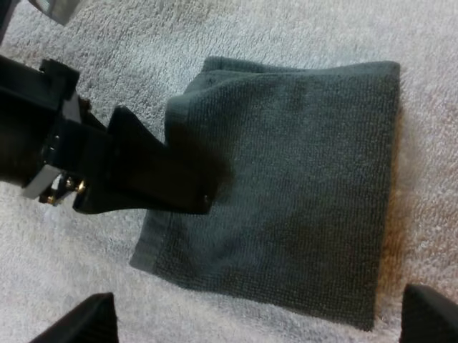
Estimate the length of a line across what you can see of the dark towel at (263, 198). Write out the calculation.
True size ≈ 15.7 cm
Endpoints: (251, 298), (279, 68)
Size in the image = sqrt((279 - 251)^2 + (298 - 68)^2) = 232 px
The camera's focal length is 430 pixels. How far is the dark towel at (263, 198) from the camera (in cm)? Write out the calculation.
Depth = focal length * true size / size in the image = 430 * 15.7 / 232 = 29.1 cm
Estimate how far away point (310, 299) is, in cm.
27.2
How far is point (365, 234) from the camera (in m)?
0.269
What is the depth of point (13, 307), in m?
0.340
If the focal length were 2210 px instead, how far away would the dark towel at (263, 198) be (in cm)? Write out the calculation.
Depth = focal length * true size / size in the image = 2210 * 15.7 / 232 = 149.6 cm
